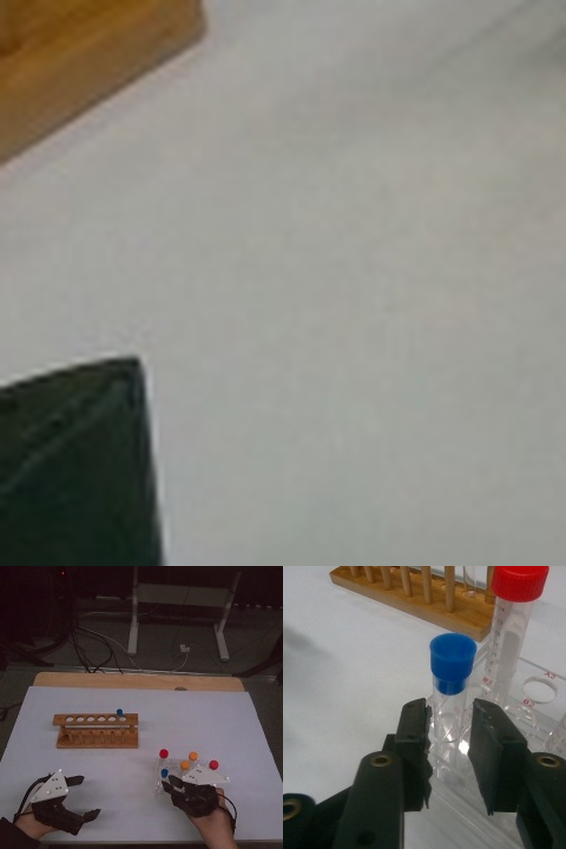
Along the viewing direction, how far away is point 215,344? roughly 9.0 in
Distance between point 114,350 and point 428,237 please roughly 2.4 in
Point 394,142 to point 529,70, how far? roughly 1.6 in
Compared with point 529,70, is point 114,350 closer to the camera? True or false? true
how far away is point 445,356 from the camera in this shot roughly 8.7 in
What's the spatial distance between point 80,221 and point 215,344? roughly 1.7 in
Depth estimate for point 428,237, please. roughly 9.6 in
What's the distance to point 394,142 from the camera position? roughly 10.5 in
